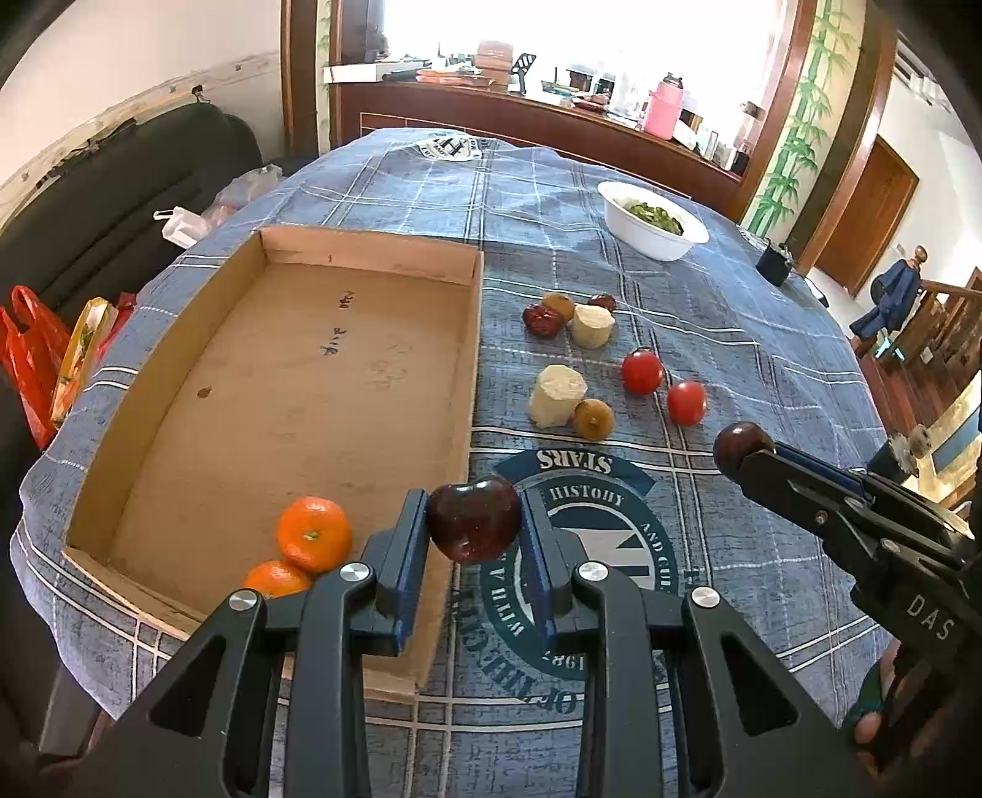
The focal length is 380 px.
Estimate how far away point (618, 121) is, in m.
0.68
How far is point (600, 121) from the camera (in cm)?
65.8
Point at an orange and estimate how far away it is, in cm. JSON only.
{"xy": [312, 530], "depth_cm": 14.8}
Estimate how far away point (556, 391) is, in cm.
21.7
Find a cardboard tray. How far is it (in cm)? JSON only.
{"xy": [322, 367], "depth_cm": 23.8}
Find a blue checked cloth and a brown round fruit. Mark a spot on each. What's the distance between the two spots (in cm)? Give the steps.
Blue checked cloth: at (772, 358), depth ≈ 30.4 cm
Brown round fruit: at (591, 417), depth ≈ 22.1 cm
Offset in the image plane ≈ 24.9 cm
Depth offset = 30.4 − 22.1 = 8.3 cm
Distance = √(offset in the image plane² + depth offset²) = √(24.9² + 8.3²) = 26.2 cm
